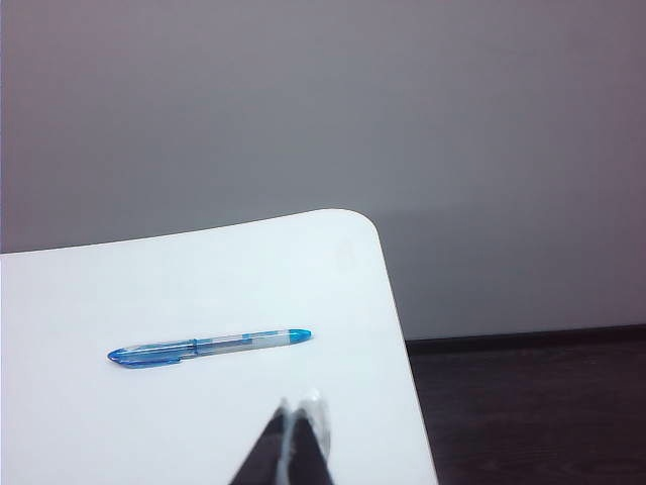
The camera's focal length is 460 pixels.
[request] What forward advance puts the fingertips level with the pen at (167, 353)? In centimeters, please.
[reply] Close to 19.2 cm.
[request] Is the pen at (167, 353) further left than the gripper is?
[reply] Yes.
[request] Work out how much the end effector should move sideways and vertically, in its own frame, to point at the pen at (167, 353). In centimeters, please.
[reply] Move the gripper 12.0 cm left and 17.7 cm down.
